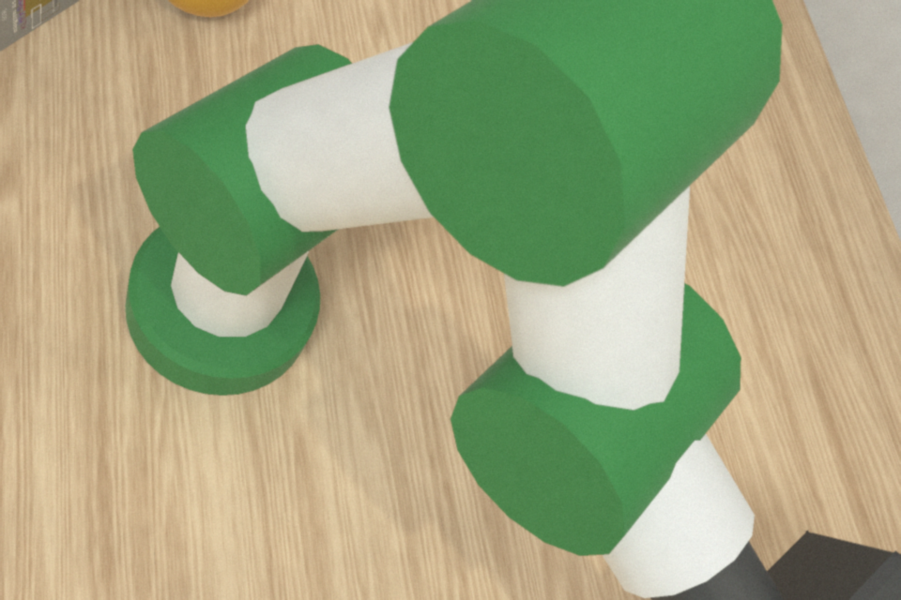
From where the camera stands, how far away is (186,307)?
493mm

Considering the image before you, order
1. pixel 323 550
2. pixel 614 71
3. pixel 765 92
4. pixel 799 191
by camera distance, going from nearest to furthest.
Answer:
pixel 614 71 < pixel 765 92 < pixel 323 550 < pixel 799 191

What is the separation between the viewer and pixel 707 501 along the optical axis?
35.4 cm

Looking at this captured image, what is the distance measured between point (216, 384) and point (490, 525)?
17.6cm

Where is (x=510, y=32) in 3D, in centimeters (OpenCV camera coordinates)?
(1.4, -6.4, 22.6)

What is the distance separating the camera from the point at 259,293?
0.46m

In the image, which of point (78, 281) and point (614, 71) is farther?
point (78, 281)

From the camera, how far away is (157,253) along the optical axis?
51.1 cm

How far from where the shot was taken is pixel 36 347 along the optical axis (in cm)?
50.2

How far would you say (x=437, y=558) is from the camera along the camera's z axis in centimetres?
53.0

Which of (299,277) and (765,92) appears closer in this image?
(765,92)

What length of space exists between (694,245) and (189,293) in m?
0.38

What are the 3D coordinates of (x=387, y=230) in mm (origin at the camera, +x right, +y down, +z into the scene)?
(-41, -45, 612)

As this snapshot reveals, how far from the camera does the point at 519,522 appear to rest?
1.237 ft

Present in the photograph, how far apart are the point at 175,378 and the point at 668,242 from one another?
31.3 centimetres

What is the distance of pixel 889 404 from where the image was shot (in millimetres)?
702

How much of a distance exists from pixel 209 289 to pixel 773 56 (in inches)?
11.38

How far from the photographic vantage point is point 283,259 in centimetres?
39.4

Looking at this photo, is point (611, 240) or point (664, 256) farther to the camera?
point (664, 256)

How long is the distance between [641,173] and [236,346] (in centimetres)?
31.9

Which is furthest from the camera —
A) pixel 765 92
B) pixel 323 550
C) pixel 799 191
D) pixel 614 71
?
pixel 799 191

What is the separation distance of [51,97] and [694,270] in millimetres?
444

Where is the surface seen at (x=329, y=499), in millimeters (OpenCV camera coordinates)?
(-66, 109, 523)
